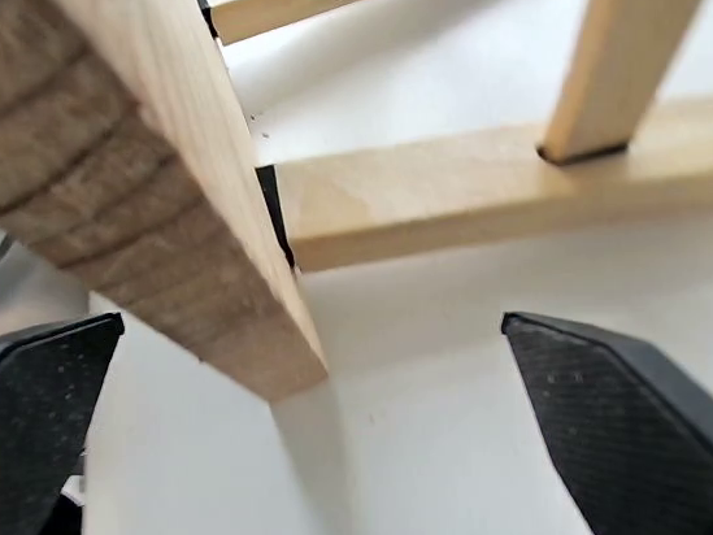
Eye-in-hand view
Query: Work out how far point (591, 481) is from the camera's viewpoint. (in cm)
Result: I'd say 6.9 cm.
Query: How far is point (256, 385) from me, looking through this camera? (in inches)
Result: Roughly 4.1 in from the viewpoint.
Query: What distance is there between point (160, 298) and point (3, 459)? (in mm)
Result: They're about 34 mm apart.
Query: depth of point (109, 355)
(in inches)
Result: Approximately 3.4 in.
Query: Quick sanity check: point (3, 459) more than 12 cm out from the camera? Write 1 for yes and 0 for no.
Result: 0
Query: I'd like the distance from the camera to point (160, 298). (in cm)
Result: Point (160, 298) sits about 6.7 cm away.
